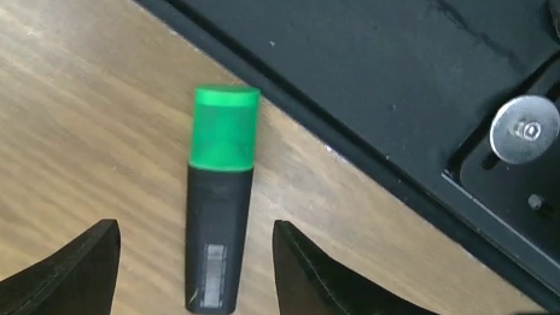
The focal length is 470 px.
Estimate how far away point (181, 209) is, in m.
0.213
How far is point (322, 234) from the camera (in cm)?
21.9
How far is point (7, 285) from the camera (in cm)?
9.2
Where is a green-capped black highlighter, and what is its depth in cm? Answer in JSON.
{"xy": [222, 155], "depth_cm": 18.8}
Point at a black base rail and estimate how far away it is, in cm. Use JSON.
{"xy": [407, 9], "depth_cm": 18.9}
